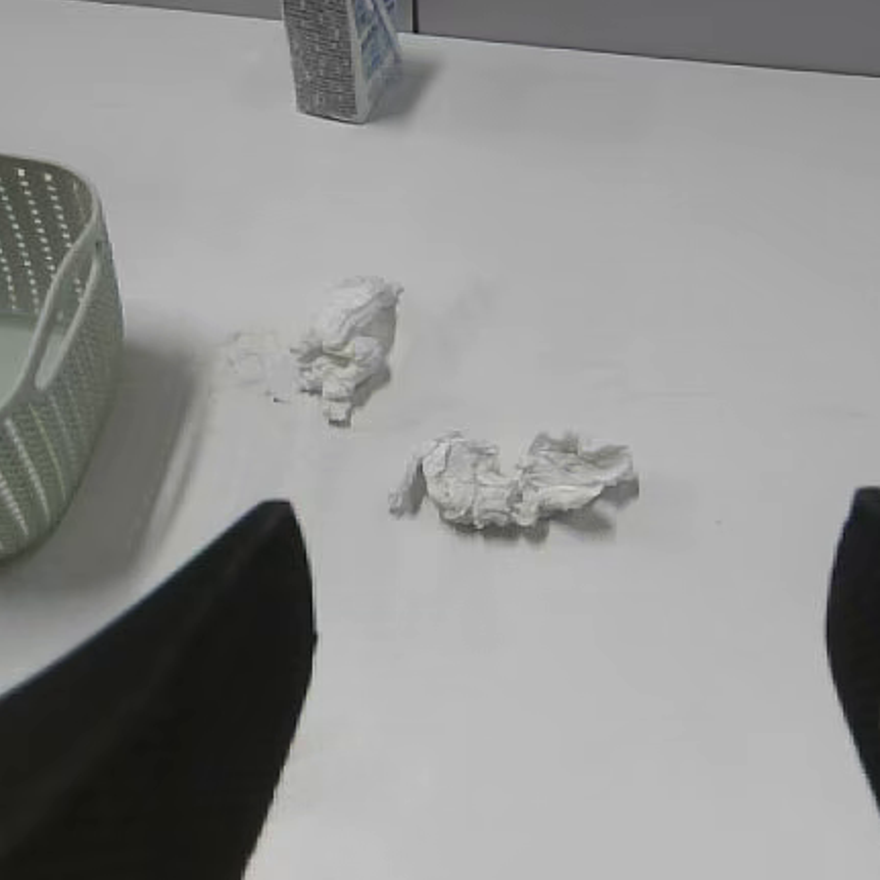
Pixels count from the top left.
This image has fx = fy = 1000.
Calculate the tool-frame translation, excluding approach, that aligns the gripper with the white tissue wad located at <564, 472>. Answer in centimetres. left 0.1 centimetres, down 13.7 centimetres
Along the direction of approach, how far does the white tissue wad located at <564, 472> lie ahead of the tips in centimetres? 26.0 centimetres
